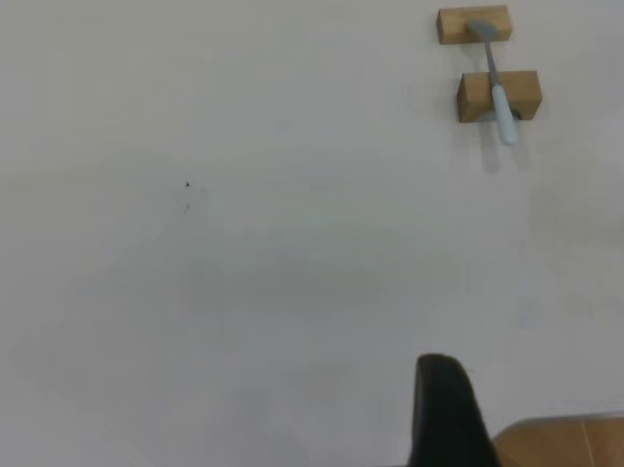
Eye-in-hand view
point [503, 396] range from camera: 46 cm
depth of point [36, 446]: 46 cm
farthest of point [340, 277] and point [388, 16]: Point [388, 16]
point [239, 9] camera depth: 64 cm
dist point [239, 9] to point [388, 16]: 14 cm
range to point [565, 146]: 55 cm
